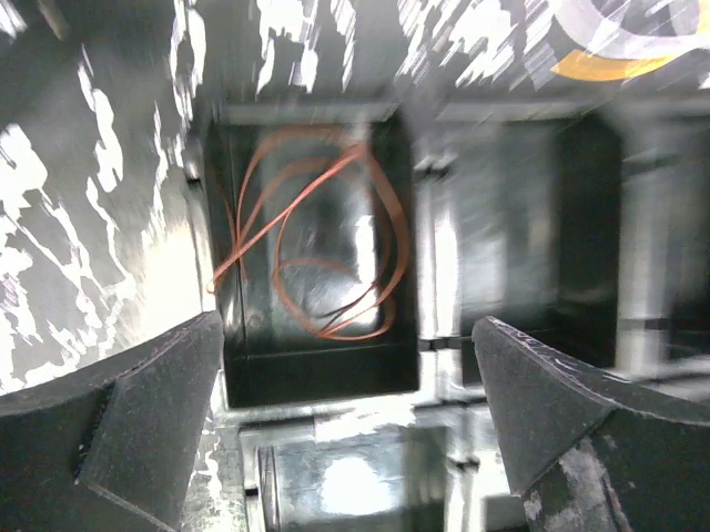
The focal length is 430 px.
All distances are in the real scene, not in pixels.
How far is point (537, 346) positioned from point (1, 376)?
32.6 centimetres

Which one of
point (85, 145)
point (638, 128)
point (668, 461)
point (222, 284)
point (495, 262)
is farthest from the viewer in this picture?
point (495, 262)

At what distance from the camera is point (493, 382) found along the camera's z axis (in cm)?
13.3

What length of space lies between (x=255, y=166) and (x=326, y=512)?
256 millimetres

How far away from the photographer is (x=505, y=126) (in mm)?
298

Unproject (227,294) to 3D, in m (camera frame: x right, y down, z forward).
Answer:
(-0.069, 0.013, 0.233)

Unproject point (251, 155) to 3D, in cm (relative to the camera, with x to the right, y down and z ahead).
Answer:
(-6.7, -7.3, 27.6)

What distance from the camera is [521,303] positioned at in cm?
31.8

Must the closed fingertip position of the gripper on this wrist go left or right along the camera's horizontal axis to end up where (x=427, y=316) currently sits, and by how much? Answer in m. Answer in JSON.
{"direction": "right", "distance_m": 0.039}

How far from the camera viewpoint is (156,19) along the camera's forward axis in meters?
0.263

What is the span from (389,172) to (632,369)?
0.185m

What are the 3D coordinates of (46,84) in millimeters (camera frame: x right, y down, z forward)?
(-188, -112, 259)

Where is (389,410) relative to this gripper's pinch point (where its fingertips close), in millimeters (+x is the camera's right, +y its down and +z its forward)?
(20, 56, 83)

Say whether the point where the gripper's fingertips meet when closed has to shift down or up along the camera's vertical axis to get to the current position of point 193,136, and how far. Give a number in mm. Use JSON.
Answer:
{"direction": "up", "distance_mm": 86}

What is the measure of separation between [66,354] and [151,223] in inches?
4.08

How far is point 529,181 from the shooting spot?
307mm

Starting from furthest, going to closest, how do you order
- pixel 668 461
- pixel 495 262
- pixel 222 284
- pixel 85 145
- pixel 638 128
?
pixel 495 262 > pixel 85 145 > pixel 638 128 > pixel 222 284 > pixel 668 461

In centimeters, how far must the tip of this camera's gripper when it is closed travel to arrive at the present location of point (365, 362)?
13.1

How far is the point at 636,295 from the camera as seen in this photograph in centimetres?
24.6

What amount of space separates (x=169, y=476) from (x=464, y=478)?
7.53 inches

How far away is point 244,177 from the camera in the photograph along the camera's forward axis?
0.279 metres

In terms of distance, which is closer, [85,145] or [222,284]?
[222,284]

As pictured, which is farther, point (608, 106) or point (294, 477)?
point (294, 477)

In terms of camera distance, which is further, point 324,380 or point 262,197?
point 262,197

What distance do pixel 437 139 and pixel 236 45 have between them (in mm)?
148

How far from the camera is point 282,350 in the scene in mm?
296

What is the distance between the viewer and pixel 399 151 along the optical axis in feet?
0.784
